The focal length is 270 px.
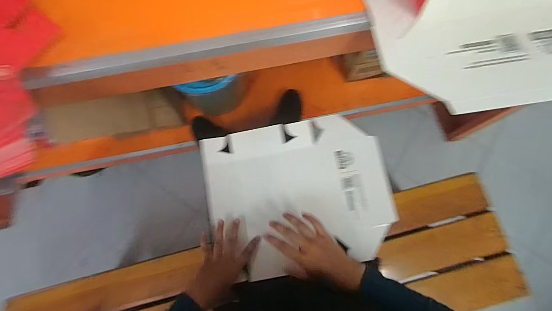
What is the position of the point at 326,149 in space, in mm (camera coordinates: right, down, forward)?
(102, -12, 551)

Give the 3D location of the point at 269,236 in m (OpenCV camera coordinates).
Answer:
(-0.011, 0.128, 0.434)

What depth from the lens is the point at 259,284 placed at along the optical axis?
0.593m

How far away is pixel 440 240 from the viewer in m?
0.693

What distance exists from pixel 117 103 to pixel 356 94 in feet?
2.628

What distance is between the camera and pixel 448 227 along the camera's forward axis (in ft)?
2.244

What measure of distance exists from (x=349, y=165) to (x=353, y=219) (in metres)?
0.104

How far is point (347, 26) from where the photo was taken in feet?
1.106

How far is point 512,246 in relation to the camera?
127.3 centimetres

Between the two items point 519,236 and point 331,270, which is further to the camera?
point 519,236

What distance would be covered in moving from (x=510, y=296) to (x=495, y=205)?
0.905 meters

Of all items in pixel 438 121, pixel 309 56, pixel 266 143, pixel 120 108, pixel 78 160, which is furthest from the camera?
pixel 438 121

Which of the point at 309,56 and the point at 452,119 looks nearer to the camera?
the point at 309,56

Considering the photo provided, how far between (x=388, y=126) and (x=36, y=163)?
53.56 inches

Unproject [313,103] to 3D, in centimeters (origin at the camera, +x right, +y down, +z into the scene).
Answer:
(15.6, -21.6, 114.0)

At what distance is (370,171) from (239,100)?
719mm

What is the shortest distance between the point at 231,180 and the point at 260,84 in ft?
2.187

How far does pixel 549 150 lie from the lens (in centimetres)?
108.6

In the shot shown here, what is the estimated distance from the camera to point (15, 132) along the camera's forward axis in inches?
10.91

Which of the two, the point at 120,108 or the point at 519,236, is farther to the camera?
the point at 519,236

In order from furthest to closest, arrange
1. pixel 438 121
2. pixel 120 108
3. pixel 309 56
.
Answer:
pixel 438 121, pixel 120 108, pixel 309 56

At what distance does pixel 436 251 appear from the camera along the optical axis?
2.295 feet

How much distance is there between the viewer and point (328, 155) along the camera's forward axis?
21.62 inches
